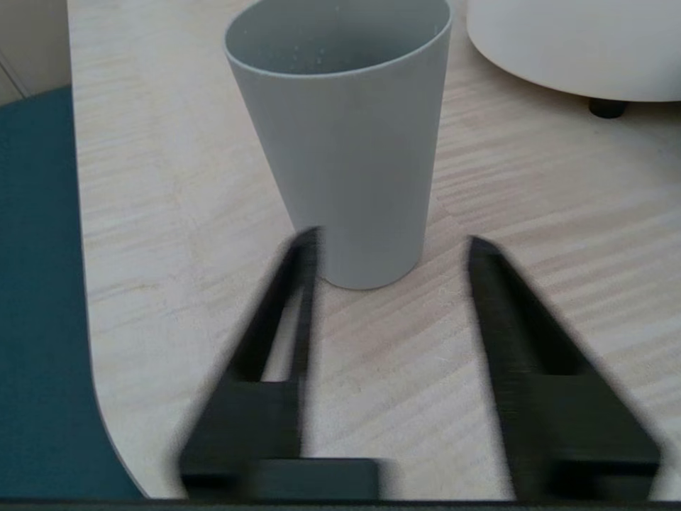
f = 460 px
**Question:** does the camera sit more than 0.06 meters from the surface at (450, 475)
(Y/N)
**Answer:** Y

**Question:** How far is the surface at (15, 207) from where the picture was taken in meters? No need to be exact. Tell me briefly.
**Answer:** Close to 0.74 meters.

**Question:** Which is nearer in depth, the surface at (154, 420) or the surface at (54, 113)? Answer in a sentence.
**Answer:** The surface at (154, 420) is nearer the lens.

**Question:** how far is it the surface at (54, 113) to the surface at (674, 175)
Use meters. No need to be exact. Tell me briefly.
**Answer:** Close to 1.05 meters.

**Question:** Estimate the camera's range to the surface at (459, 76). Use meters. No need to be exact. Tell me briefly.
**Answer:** Approximately 0.33 meters.

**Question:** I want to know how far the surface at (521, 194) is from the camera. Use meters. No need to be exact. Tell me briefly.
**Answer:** Somewhere near 0.24 meters.

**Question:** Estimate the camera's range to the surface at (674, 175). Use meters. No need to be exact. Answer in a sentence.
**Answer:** The camera is 0.24 meters from the surface at (674, 175).

